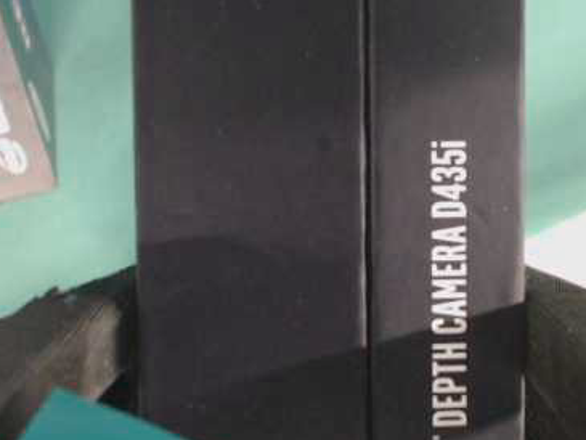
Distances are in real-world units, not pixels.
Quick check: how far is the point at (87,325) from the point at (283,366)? roughly 27 millimetres
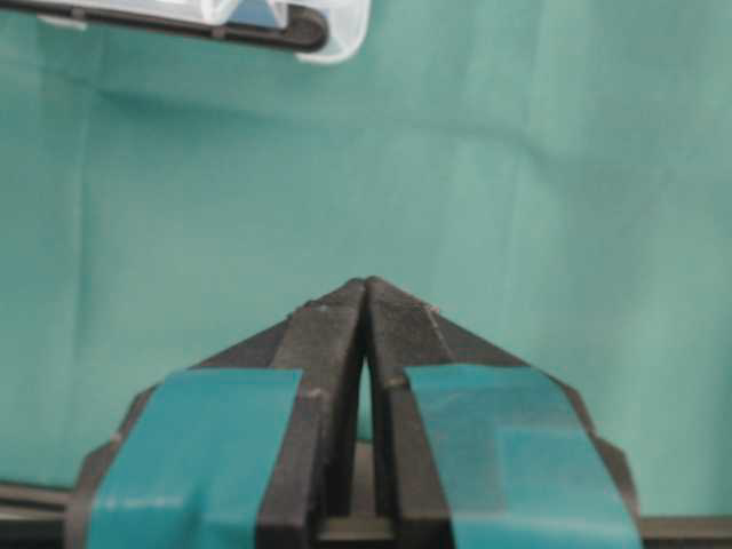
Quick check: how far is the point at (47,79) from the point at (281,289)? roughly 177 millimetres
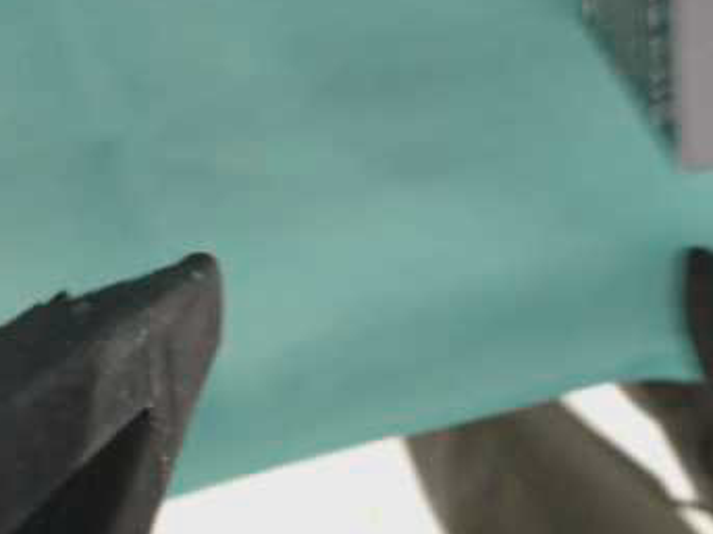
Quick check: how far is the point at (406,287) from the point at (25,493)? roughly 325 millimetres
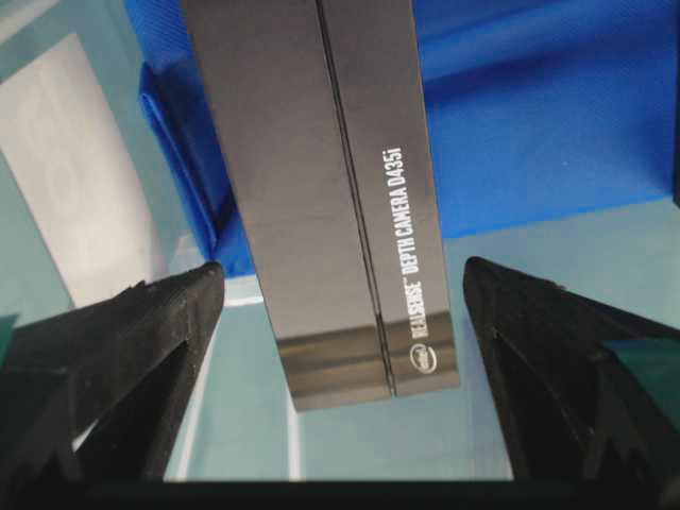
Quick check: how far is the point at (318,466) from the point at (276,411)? roughly 50 millimetres
